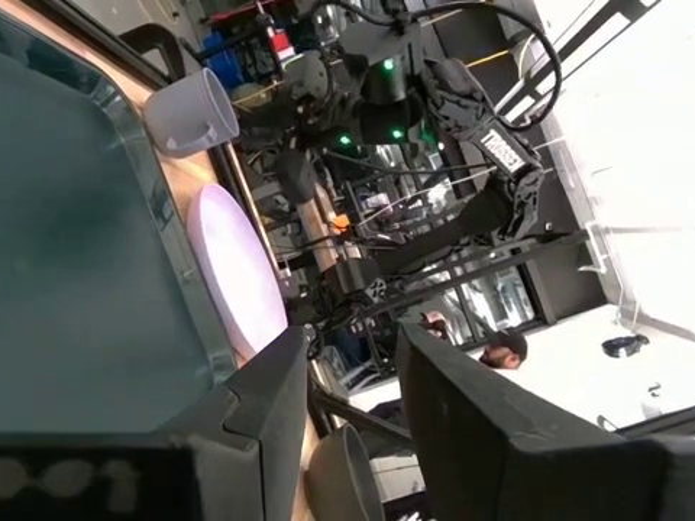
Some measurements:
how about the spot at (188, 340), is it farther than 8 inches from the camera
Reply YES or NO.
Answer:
YES
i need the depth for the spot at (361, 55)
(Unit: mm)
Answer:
449 millimetres, roughly.
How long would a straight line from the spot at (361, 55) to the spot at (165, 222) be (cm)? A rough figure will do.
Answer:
My estimate is 25 centimetres.
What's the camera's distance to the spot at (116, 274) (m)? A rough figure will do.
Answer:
It's roughly 0.37 metres from the lens.
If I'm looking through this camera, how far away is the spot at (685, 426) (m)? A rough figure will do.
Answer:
That's 0.71 metres.
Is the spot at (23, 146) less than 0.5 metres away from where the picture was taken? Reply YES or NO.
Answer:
YES
